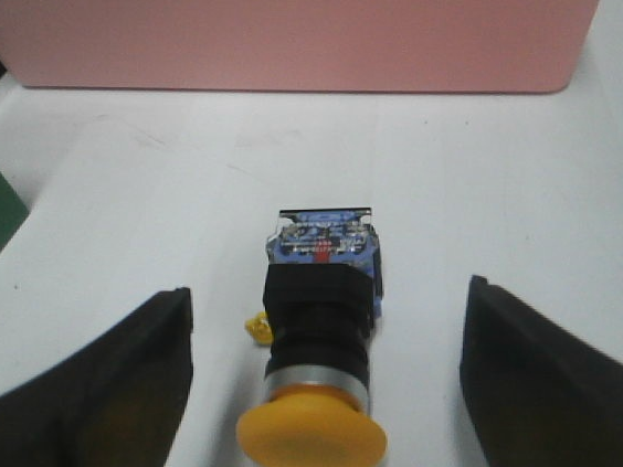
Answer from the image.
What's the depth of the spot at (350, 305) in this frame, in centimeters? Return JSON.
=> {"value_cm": 15.9}
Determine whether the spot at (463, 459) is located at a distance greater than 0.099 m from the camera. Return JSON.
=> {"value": true}
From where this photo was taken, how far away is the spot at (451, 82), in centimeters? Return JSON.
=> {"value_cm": 25.3}
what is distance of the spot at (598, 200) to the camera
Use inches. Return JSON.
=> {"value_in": 8.4}
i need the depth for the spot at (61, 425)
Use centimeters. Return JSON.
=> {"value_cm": 7.0}
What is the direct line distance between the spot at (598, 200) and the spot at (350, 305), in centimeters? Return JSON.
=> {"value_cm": 12.0}
